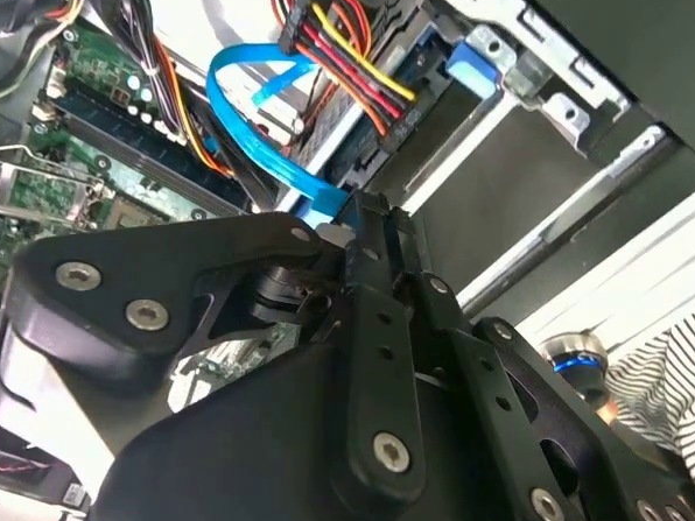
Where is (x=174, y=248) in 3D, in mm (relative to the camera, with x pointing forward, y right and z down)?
(86, -32, -2)

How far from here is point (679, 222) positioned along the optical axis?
36.4cm

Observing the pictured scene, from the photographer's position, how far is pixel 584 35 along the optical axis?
12.5 cm

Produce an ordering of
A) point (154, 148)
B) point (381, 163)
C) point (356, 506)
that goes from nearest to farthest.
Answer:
point (356, 506), point (381, 163), point (154, 148)

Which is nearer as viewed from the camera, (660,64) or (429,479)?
(429,479)

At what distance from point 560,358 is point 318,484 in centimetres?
42.6

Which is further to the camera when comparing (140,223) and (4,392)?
(140,223)

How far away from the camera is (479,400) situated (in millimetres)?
82

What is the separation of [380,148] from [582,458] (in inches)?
4.47

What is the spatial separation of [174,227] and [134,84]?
0.239m

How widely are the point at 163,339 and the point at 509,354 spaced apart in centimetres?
8.0

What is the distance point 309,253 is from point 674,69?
0.117m

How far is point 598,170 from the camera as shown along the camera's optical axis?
0.157 meters

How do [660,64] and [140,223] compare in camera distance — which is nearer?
[660,64]

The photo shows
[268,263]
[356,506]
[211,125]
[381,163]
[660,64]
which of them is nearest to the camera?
[356,506]

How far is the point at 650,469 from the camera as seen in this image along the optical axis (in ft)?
0.293

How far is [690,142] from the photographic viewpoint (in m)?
0.142

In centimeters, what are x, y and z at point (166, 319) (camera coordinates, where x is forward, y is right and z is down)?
(7.2, -2.8, 0.9)

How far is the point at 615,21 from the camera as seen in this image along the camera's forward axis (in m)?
0.122

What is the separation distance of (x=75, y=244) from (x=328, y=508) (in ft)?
0.186

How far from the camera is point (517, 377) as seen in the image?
109 mm

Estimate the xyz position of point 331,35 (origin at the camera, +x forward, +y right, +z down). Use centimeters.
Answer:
(14.6, -0.5, -7.2)

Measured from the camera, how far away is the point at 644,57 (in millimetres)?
128
